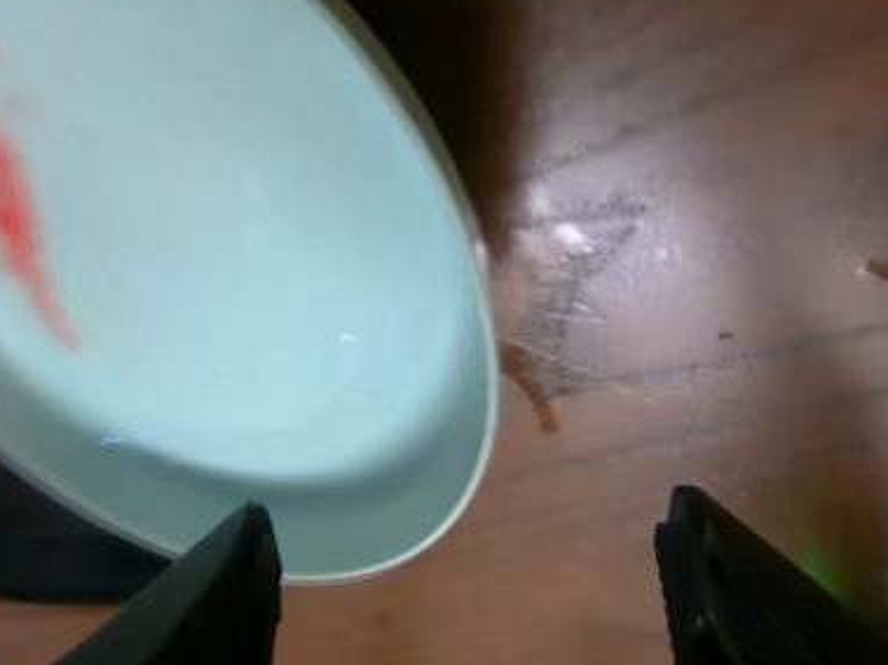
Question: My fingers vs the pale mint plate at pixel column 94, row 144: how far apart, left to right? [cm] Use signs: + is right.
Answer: -8.6

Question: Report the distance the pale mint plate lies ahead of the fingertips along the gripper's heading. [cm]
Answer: 10.6

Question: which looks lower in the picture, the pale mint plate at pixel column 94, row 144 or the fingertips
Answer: the fingertips

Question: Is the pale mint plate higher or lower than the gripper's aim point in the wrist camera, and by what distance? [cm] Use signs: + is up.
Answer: 2.5

